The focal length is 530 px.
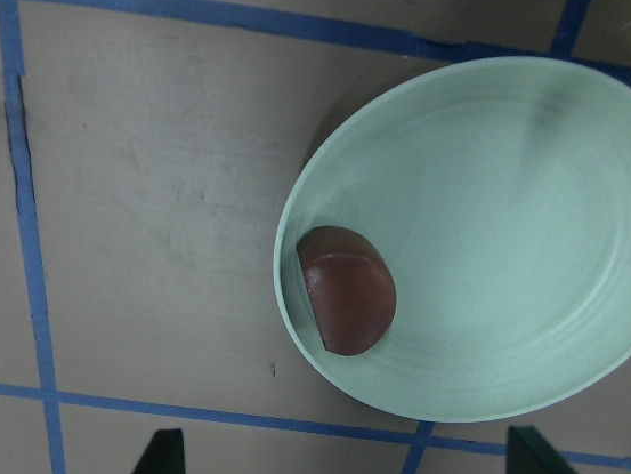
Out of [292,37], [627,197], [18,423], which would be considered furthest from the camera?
[18,423]

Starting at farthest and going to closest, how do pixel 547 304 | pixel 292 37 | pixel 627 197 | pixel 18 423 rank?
pixel 18 423 > pixel 547 304 > pixel 627 197 > pixel 292 37

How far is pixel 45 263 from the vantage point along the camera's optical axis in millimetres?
284

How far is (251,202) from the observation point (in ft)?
0.875

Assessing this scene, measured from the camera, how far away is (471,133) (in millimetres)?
246

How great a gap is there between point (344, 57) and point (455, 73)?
5.0 cm

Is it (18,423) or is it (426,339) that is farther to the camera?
(18,423)

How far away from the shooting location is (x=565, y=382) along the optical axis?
0.292m

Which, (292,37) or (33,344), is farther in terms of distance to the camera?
(33,344)

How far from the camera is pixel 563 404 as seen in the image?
0.330m

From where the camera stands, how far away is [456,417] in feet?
0.985

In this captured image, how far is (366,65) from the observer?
23.6 centimetres

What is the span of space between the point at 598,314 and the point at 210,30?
0.242m

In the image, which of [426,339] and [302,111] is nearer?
[302,111]

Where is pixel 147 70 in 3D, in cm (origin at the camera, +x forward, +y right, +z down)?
(23.7, -7.5, -7.5)

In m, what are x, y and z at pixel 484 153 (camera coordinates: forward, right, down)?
(0.251, 0.079, -0.039)

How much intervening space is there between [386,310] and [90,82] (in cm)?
17.2

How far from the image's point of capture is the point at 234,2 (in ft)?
0.737

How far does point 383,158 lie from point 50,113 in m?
0.158

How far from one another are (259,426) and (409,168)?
0.196 m

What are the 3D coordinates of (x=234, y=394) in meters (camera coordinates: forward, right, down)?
(0.327, -0.051, 0.099)

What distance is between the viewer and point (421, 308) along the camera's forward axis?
292 millimetres
